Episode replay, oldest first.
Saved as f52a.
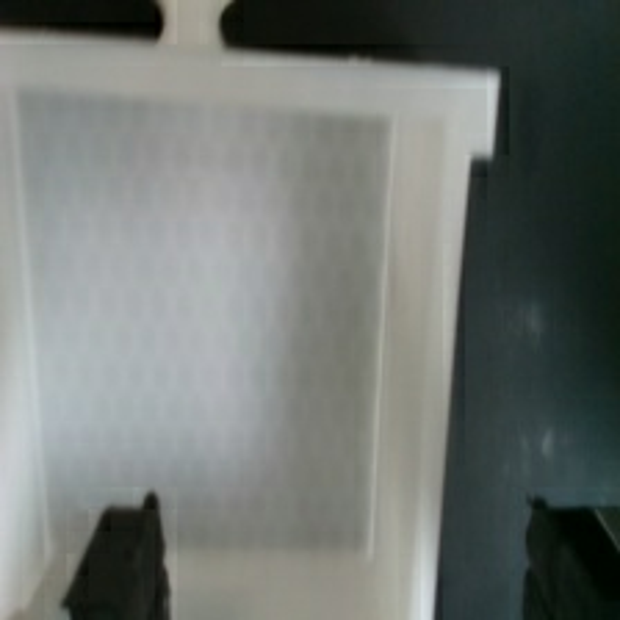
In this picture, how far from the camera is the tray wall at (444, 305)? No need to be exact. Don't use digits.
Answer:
eight centimetres
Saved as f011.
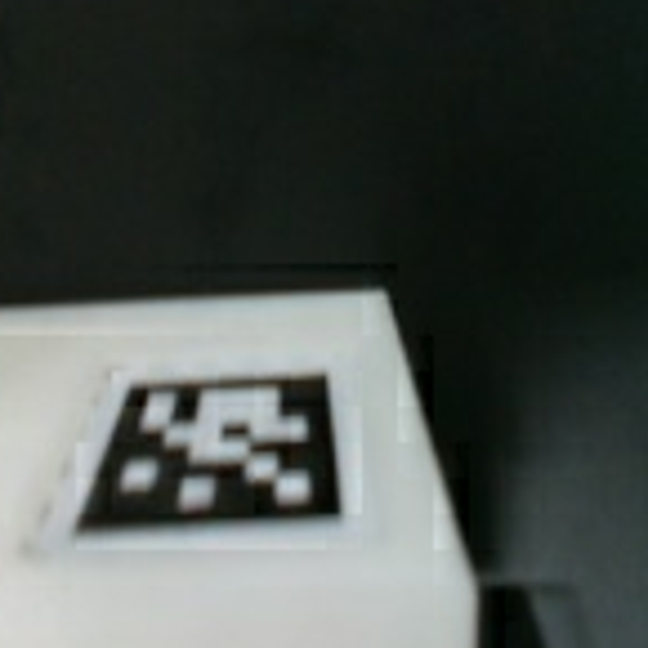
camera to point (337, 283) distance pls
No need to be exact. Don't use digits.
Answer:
nine centimetres
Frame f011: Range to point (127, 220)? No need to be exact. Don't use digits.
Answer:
nine centimetres
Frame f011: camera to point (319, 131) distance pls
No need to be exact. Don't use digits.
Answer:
eight centimetres
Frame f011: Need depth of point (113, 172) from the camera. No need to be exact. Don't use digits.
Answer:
eight centimetres
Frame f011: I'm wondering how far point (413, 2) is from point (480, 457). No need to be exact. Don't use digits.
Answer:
three centimetres
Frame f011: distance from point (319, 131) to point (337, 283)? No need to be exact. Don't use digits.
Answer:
one centimetre
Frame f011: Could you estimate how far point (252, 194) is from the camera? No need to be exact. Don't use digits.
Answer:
nine centimetres
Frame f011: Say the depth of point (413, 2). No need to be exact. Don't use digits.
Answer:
eight centimetres
